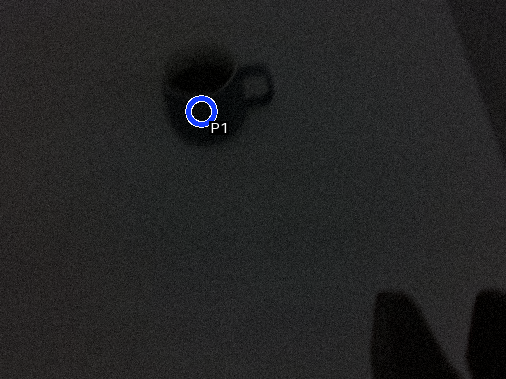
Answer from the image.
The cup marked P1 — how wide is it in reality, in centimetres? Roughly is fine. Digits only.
10
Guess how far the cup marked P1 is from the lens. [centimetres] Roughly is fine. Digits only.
52
